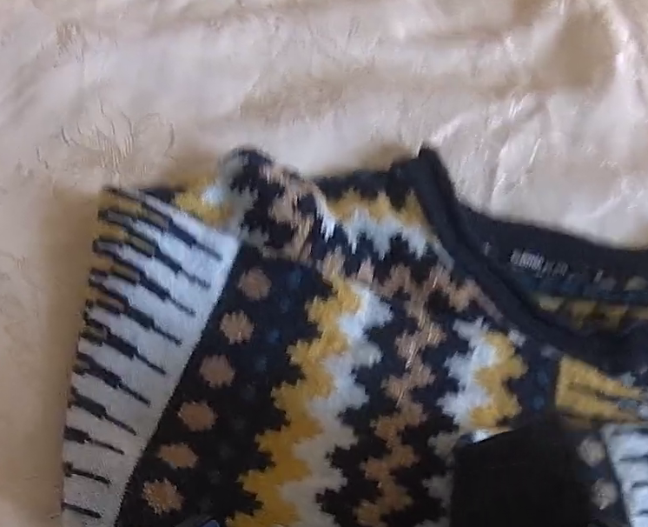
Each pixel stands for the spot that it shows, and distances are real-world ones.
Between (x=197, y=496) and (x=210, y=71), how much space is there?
218 mm

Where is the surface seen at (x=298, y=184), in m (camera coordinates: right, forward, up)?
(-0.011, 0.267, 0.033)

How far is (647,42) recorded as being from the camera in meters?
0.50

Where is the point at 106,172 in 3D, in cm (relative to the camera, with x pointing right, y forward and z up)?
(-9.4, 26.9, 4.2)

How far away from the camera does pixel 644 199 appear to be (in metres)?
0.34

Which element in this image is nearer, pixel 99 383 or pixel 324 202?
pixel 99 383

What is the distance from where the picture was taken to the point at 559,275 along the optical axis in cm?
29.5

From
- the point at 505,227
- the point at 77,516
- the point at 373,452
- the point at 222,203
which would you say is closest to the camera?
the point at 77,516

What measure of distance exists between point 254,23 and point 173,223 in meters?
0.18

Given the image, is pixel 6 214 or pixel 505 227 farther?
pixel 505 227

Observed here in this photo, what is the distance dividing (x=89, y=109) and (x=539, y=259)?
0.741ft

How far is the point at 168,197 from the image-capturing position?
25.7 centimetres

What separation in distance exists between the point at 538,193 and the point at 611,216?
0.149 ft

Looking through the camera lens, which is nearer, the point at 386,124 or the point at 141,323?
the point at 141,323

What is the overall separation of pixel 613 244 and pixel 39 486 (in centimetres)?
28.7

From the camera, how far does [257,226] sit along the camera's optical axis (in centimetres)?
25.7

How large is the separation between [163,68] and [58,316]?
151mm

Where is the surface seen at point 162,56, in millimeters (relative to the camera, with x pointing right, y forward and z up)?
(-86, 324, 111)

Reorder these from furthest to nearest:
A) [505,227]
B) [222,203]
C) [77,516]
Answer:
[505,227]
[222,203]
[77,516]

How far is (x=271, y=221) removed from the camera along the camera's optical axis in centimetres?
25.5

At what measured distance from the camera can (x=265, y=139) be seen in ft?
0.98

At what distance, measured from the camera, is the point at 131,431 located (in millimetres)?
203

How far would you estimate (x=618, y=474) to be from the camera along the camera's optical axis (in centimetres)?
22.1
